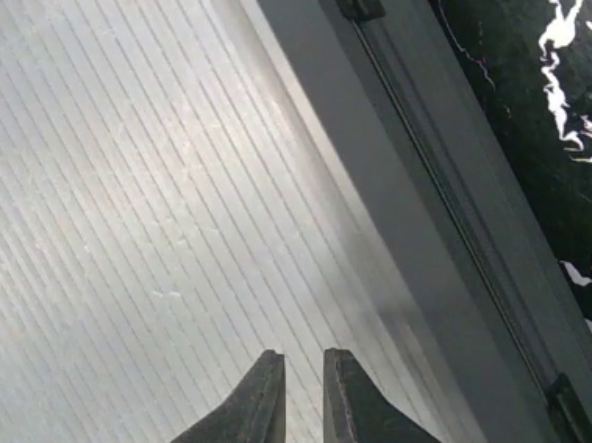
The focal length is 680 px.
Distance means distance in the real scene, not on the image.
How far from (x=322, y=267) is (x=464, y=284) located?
0.133 ft

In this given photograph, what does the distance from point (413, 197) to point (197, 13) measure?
7.1 centimetres

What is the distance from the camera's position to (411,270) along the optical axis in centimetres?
16.7

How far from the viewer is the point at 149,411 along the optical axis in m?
0.202

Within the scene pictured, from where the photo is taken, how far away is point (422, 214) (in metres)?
0.178

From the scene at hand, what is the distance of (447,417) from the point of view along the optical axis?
0.169m

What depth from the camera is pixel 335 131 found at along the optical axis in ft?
0.545

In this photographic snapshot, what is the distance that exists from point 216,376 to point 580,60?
0.488 ft

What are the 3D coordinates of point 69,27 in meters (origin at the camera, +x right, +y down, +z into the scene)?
(-0.059, -0.051, 0.182)

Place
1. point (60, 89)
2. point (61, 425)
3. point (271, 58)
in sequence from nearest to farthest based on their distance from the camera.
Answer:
point (271, 58), point (60, 89), point (61, 425)

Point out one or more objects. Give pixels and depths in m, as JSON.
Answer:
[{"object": "ribbed lid", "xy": [55, 202], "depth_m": 0.197}]

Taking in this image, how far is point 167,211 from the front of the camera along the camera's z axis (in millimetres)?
185

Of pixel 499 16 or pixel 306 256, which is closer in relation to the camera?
pixel 306 256

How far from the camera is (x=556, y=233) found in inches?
9.40

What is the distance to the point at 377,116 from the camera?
179 millimetres

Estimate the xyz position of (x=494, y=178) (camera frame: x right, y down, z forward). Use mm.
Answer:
(64, -14, 219)

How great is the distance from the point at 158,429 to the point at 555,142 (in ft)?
0.524

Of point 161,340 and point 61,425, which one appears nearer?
point 161,340
